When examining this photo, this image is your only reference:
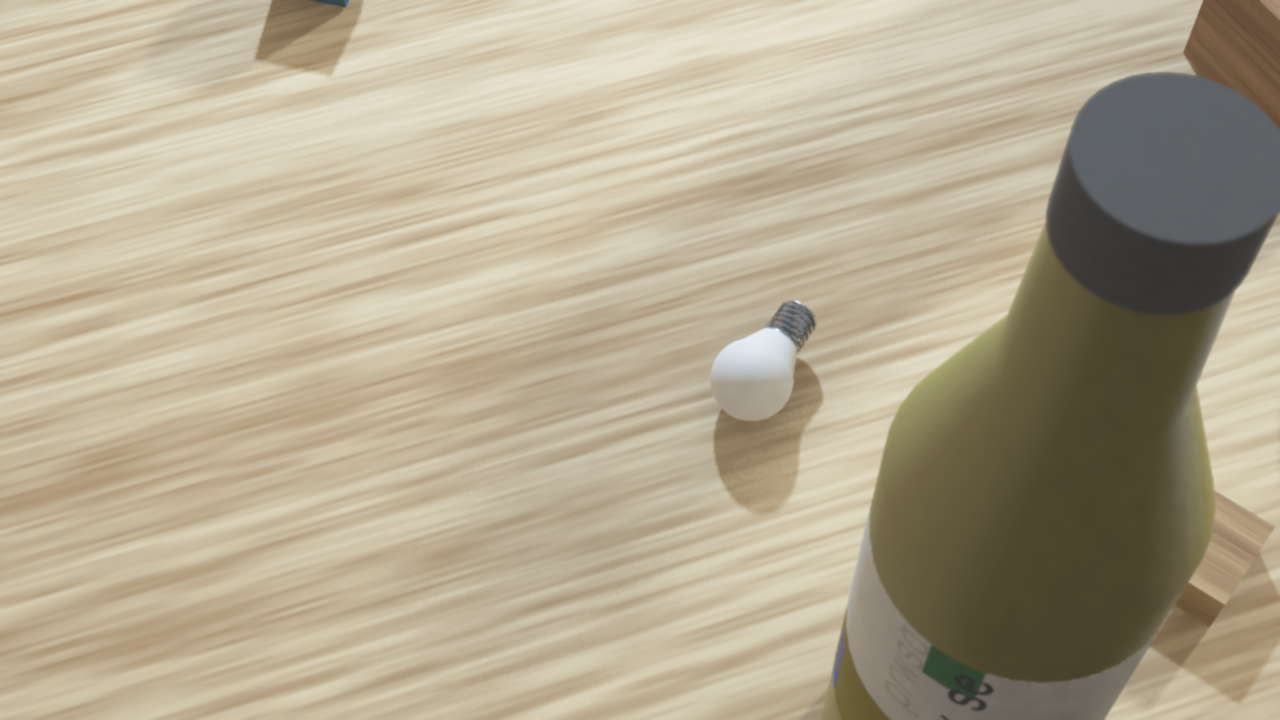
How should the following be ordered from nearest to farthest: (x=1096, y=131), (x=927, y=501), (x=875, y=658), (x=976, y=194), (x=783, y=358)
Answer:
(x=1096, y=131) → (x=927, y=501) → (x=875, y=658) → (x=783, y=358) → (x=976, y=194)

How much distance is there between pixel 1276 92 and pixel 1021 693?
10.70 inches

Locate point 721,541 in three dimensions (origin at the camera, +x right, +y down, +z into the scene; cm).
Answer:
(2.2, 4.8, 46.4)

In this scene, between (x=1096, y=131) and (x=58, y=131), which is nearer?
(x=1096, y=131)

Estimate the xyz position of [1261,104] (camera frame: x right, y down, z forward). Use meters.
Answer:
(0.189, -0.078, 0.532)

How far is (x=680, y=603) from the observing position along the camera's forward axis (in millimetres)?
454

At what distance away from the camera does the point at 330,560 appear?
18.16 inches

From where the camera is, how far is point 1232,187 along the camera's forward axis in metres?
0.236

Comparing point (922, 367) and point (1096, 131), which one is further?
point (922, 367)

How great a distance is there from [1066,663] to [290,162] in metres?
0.308

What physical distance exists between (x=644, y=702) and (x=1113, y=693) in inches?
5.35

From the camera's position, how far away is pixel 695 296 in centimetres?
50.6

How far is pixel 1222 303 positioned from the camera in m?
0.250

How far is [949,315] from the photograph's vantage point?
0.502 m

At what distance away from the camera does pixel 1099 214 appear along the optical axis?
0.235 meters

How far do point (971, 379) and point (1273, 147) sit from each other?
0.069 m

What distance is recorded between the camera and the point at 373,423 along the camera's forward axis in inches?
19.04

